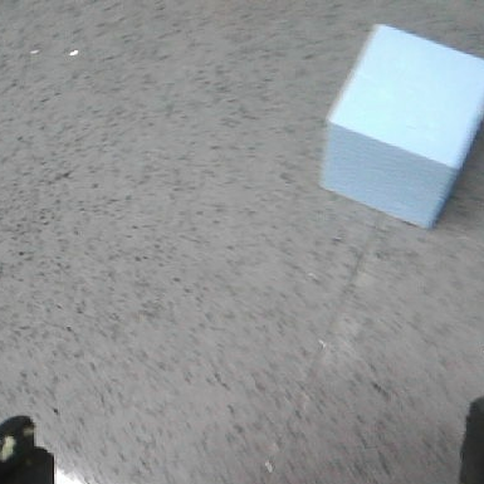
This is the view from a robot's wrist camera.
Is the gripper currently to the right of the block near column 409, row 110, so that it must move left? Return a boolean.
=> False
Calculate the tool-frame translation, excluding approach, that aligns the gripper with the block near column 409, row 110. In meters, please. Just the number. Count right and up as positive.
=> [0.071, 0.047]
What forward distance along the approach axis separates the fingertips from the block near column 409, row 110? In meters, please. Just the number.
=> 0.194
